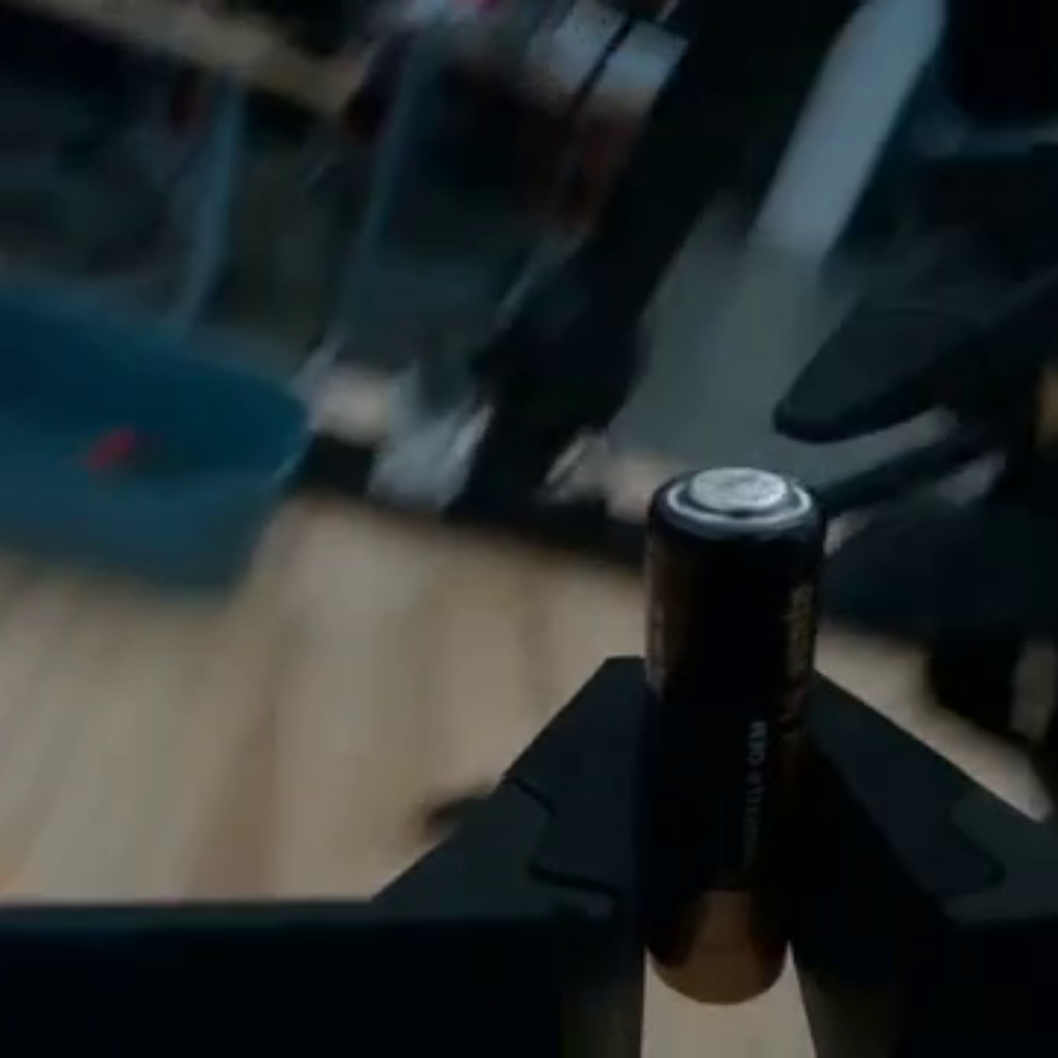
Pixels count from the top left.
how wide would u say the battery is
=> That'd be about 13mm.
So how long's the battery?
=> Best guess, 48mm.
